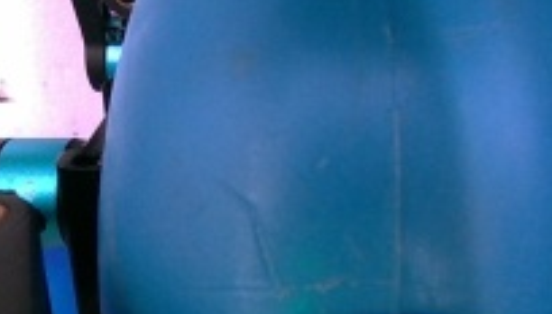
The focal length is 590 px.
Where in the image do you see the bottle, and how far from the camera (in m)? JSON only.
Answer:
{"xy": [345, 158], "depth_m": 0.063}

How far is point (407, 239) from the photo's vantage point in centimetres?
6.3

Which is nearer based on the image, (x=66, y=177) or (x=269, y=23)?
(x=269, y=23)

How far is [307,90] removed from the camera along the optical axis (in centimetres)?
6.4

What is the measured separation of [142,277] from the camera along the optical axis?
0.067 m

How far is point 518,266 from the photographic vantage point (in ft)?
0.211

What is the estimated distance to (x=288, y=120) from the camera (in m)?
0.064

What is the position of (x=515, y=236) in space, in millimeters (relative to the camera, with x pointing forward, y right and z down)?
(64, 26, 8)

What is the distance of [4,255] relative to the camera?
0.067m

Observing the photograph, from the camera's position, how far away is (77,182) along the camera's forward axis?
8.6 centimetres

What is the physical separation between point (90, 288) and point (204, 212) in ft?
0.110

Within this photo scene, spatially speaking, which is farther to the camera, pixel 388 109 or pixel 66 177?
pixel 66 177

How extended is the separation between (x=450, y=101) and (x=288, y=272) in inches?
0.99

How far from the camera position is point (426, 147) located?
63 millimetres

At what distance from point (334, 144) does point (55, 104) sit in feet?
0.924

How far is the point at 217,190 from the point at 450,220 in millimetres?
25

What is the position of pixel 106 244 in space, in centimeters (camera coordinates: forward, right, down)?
(7.2, -2.0, 1.0)

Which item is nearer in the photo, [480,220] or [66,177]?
[480,220]
